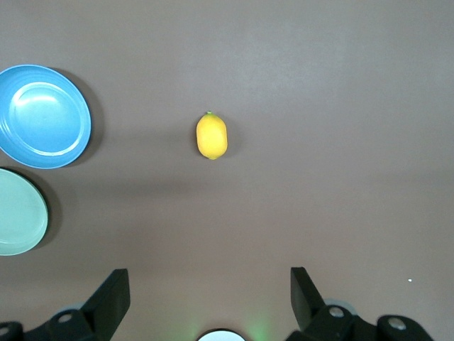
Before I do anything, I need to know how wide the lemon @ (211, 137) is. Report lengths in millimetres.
Somewhere near 60 mm.
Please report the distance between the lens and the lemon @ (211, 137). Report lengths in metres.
Approximately 0.512 m.
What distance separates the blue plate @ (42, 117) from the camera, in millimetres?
Close to 539 mm.
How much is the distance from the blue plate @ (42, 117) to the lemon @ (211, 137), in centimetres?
~34.1 cm
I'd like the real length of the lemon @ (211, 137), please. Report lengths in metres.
About 0.092 m, I think.
